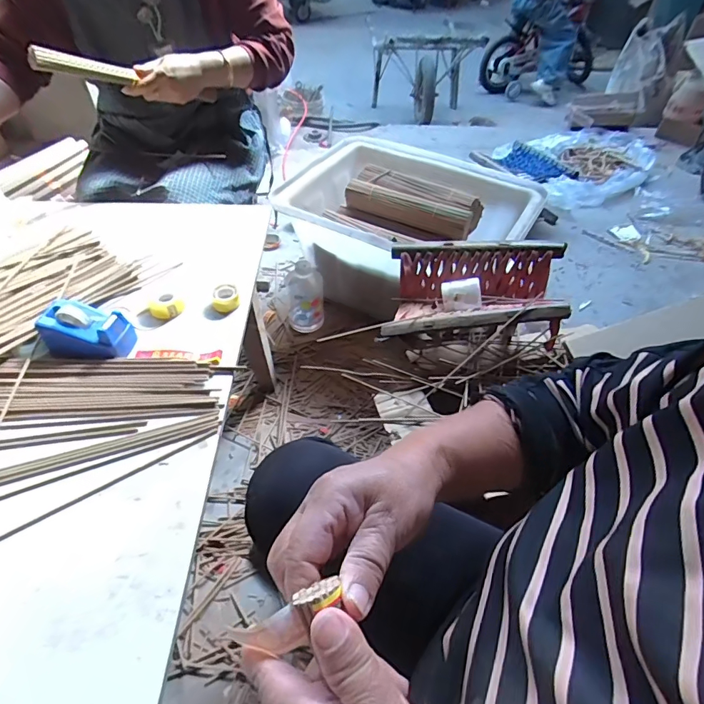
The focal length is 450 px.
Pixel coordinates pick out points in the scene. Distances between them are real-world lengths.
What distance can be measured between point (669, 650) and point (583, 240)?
1546 millimetres

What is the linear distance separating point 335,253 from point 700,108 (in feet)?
6.271

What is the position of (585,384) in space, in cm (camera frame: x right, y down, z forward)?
(18.2, 2.5, 35.1)

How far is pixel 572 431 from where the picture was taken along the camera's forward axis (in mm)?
331

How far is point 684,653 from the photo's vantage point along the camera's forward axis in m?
0.161

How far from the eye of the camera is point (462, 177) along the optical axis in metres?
1.131

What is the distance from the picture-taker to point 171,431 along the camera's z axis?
49.7 cm

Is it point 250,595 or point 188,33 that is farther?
point 188,33

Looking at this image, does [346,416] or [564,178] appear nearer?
[346,416]

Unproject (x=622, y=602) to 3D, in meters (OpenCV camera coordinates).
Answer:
(0.112, 0.104, 0.187)

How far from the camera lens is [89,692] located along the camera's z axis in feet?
1.120

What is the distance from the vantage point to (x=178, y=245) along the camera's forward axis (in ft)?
2.357

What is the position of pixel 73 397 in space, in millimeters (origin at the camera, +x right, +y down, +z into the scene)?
(-320, 52, 519)

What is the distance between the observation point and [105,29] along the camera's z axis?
2.773 ft

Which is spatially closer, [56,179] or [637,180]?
[56,179]

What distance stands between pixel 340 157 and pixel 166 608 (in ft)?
3.681

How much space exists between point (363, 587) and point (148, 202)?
0.797 meters

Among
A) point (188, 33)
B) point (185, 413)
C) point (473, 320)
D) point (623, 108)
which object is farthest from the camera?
point (623, 108)

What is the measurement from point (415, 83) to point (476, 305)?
88.11 inches

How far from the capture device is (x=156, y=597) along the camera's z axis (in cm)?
38.6

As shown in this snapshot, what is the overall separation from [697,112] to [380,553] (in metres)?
2.489

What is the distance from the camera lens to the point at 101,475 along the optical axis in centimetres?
45.9

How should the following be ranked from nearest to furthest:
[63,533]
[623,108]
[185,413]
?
1. [63,533]
2. [185,413]
3. [623,108]
